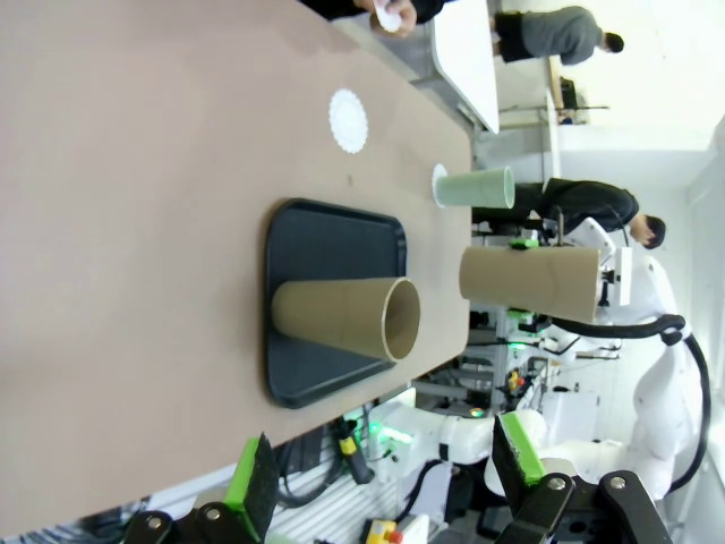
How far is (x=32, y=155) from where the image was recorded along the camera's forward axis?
236mm

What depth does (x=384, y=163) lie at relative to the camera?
0.686 meters

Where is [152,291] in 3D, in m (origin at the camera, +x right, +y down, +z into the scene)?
(-0.193, 0.012, 0.343)

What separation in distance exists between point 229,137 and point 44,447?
354 mm

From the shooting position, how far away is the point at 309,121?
51.7 centimetres

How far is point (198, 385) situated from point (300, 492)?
0.483m

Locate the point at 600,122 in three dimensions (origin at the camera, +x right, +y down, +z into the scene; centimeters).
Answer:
(209.2, -137.2, 303.2)

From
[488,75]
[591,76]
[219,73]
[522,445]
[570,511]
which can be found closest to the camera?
[570,511]

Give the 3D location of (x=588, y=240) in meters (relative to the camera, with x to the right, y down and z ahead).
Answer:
(0.324, -0.054, 0.532)

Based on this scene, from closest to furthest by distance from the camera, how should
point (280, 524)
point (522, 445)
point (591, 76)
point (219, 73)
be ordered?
point (522, 445), point (219, 73), point (280, 524), point (591, 76)

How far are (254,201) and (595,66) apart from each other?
12.228ft

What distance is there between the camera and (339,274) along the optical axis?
58.7 centimetres

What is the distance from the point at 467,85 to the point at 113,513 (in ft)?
4.115

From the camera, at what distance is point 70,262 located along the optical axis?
0.899 ft

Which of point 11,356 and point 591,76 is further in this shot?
point 591,76

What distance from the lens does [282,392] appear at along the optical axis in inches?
19.35

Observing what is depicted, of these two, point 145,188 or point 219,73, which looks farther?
point 219,73

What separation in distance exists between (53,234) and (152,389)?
6.63 inches

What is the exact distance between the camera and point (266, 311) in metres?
0.468

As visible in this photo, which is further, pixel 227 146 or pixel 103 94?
pixel 227 146

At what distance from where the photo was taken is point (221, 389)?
41.4 centimetres

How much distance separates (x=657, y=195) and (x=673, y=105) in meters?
1.245

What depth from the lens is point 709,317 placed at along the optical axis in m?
2.845
